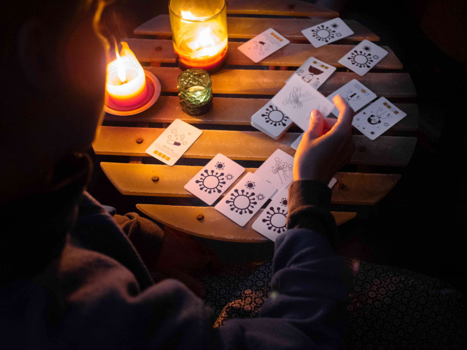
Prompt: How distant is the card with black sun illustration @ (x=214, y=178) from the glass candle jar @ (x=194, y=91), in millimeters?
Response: I get 156 mm.

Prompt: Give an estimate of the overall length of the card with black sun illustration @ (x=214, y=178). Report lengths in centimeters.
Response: That's around 8.8 cm.

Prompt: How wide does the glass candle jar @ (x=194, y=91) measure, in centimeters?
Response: Looks like 5.9 cm.

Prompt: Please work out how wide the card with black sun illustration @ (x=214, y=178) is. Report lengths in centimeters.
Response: Looks like 5.4 cm.

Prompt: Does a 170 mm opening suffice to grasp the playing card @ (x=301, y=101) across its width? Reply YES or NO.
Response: YES.

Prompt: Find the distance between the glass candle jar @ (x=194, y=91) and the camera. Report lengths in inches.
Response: Depth: 29.4 in.

